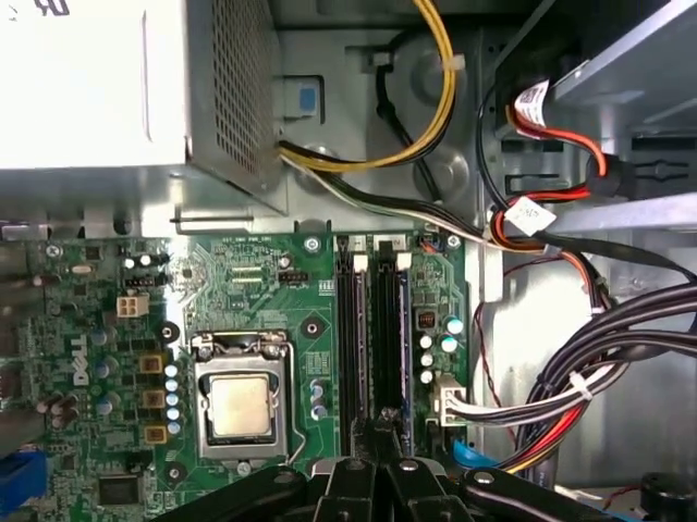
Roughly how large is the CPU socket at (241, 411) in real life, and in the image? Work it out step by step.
Actual size ≈ 6.6 cm
Endpoints: (241, 332), (241, 459)
Size in the image = 459 − 332 = 127 px
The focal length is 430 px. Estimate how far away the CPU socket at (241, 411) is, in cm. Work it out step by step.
Distance from the camera = focal length × actual size / size in the image = 430 × 6.6 / 127 = 22.3 cm
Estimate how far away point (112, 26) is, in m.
0.078
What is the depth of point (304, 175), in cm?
23.1
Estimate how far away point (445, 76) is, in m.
0.159
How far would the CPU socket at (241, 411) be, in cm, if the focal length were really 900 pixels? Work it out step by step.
Distance from the camera = focal length × actual size / size in the image = 900 × 6.6 / 127 = 46.8 cm
